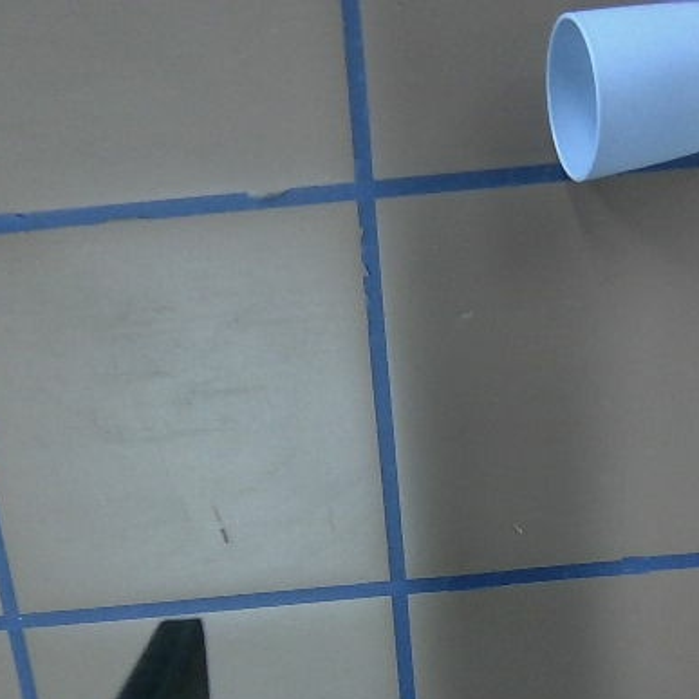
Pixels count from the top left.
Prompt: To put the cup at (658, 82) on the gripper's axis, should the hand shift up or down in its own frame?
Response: up

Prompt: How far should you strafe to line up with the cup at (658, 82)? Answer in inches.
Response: right 4.1 in

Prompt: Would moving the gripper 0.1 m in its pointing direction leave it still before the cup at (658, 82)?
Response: yes

